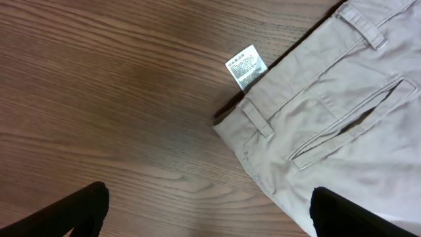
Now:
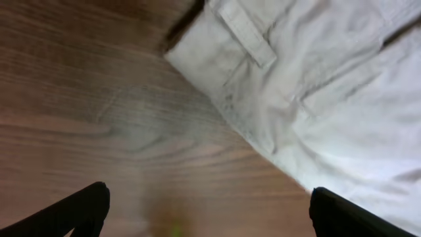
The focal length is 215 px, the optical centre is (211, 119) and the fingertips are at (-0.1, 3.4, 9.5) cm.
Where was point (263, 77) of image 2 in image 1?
[267, 143]
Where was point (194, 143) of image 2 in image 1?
[232, 191]
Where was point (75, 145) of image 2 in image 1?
[158, 185]
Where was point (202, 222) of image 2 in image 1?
out of view
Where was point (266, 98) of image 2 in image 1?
[269, 156]
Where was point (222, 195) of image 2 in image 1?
[250, 235]
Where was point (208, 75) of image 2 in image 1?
[235, 139]
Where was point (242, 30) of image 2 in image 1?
[254, 118]
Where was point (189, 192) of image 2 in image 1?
[226, 229]
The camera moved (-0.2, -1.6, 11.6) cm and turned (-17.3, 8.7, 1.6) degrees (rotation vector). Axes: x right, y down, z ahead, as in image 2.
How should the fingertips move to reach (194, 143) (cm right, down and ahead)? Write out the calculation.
Match in image 1: (232, 191)
Lens distortion: small
Corrected for the turn = (232, 191) rotated by (17.3, -8.7, -1.6) degrees = (200, 123)
Shift in y = 123 - 143 = -20 px
Pixels from centre = 123 - 119 = 4 px
Depth = (focal length · move down - pixels from centre · move ahead) / shift = (215 · (-1.6) - 4 · 11.6) / (-20) = (-344 - 46.4) / (-20) = -390.4 / (-20) = 19.5 cm
Right of the camera = (x - centre x) · depth / focal length = (194 - 211) · 19.5 / 215 = -1.5 cm
Down from the camera = (y - centre y) · depth / focal length = (143 - 119) · 19.5 / 215 = 2.2 cm
Offset = (right, down, depth) - fingertips = (-1.5, 2.2, 19.5) - (-0.1, 3.4, 9.5) = (-1.4, -1.2, 10.0) cm
Between the fingers? no
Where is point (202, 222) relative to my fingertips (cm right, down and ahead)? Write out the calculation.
Match in image 1: out of view, so can't triangulate
Depth ≈ 24.7 cm
Right of the camera = (x - centre x) · depth / focal length = (202 - 211) · 24.7 / 215 = -1.0 cm
Down from the camera = (y - centre y) · depth / focal length = (222 - 119) · 24.7 / 215 = 11.8 cm
Offset = (right, down, depth) - fingertips = (-1.0, 11.8, 24.7) - (-0.1, 3.4, 9.5) = (-0.9, 8.4, 15.2) cm
Between the fingers? no
